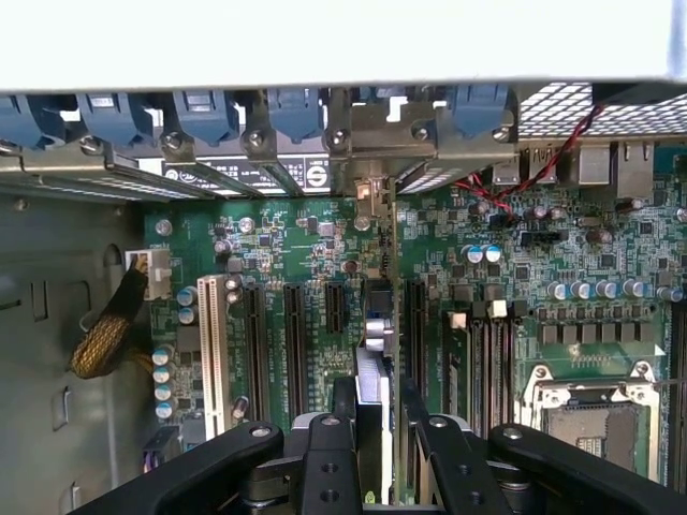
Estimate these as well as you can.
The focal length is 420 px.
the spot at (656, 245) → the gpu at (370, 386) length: 18.7 cm
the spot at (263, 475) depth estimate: 9.4 cm
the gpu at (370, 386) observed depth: 12.9 cm
